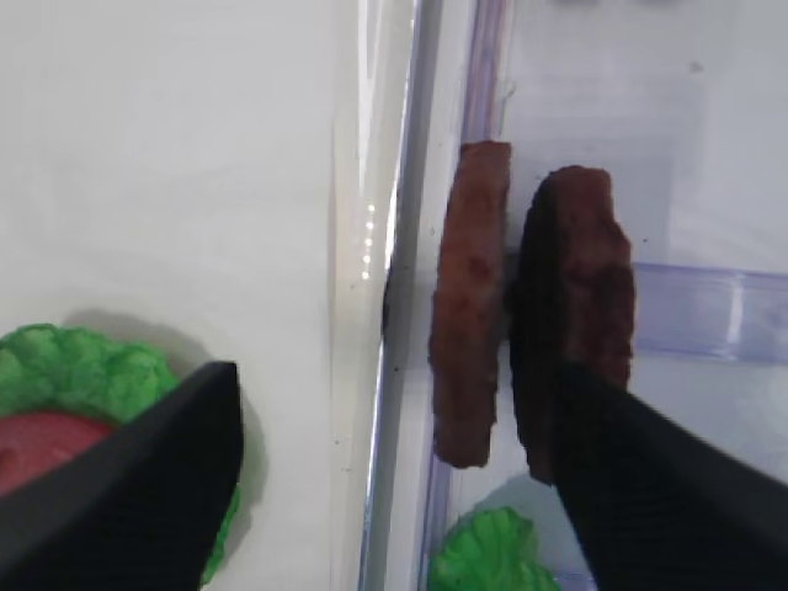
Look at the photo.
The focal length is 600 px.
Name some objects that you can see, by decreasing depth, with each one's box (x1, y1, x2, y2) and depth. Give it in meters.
1. green lettuce: [427, 507, 560, 591]; 0.220 m
2. clear plastic container: [417, 0, 788, 591]; 0.219 m
3. green lettuce: [0, 324, 239, 584]; 0.217 m
4. red tomato: [0, 411, 112, 495]; 0.210 m
5. brown sausage: [510, 166, 635, 483]; 0.136 m
6. brown sausage: [430, 142, 511, 468]; 0.136 m

